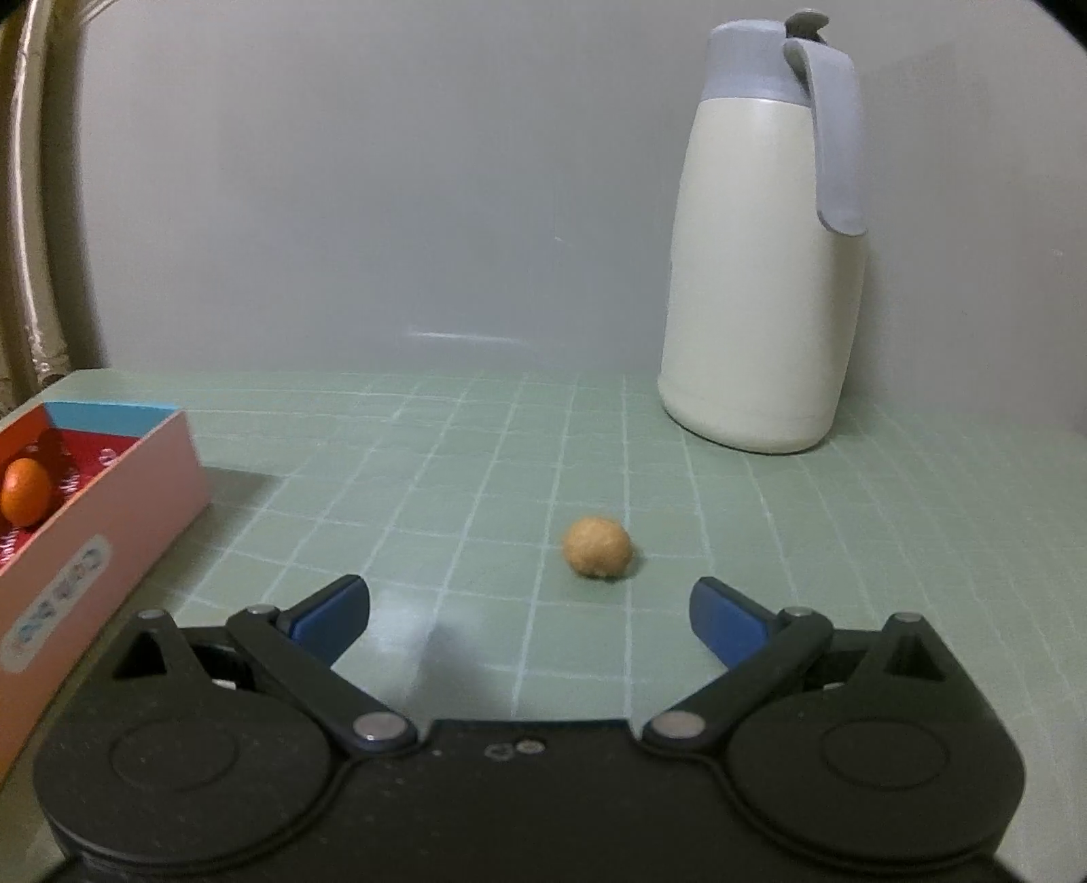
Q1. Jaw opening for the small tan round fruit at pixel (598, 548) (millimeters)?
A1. 31 millimeters

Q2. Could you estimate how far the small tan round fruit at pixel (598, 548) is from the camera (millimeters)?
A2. 197 millimeters

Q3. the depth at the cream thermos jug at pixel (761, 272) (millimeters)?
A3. 244 millimeters

